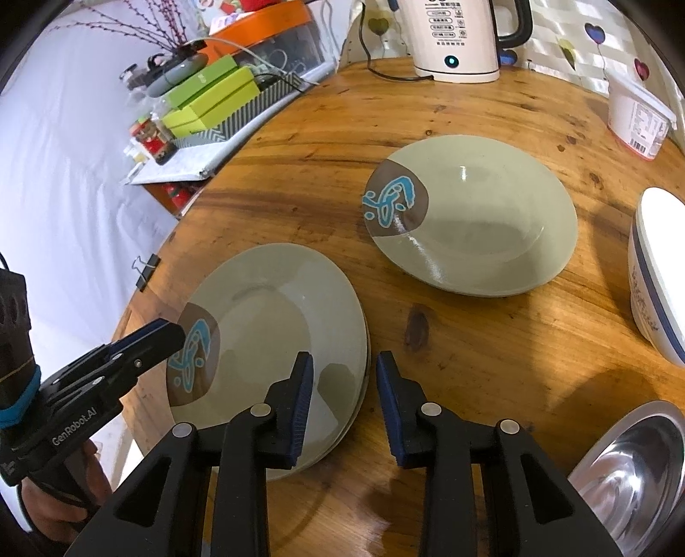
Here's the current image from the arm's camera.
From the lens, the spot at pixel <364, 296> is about 160 mm away.
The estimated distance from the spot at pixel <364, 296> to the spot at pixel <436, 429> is 102 mm.
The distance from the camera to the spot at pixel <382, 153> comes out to 221 mm.
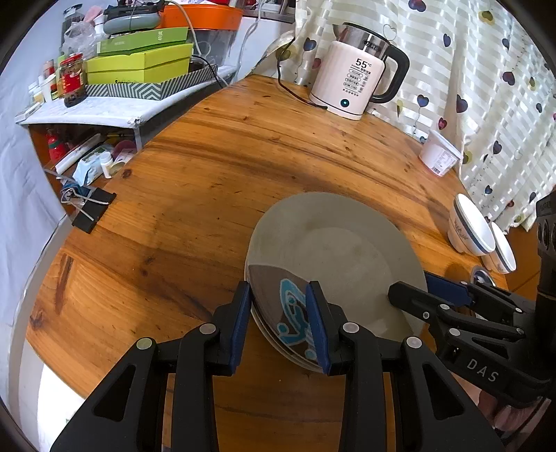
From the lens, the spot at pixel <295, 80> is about 537 mm away.
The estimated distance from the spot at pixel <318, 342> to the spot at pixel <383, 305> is 88 mm.
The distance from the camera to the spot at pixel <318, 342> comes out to 80 mm.
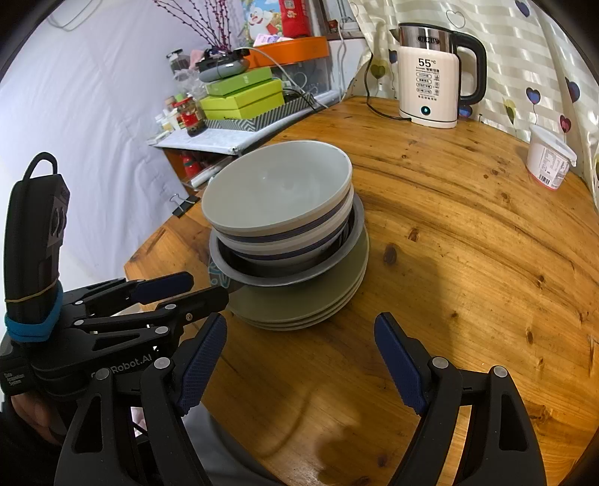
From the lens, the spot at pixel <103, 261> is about 858 mm away.
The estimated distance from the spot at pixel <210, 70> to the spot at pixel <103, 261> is 1017 mm.
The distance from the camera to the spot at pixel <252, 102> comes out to 483 mm.
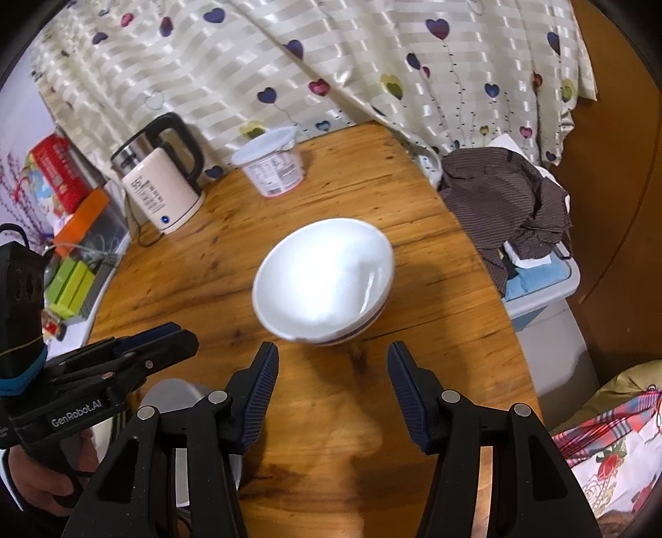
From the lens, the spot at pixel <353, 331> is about 160 mm away.
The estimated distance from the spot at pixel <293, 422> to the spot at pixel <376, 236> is 165 mm.
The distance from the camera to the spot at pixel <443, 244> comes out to 240 mm.
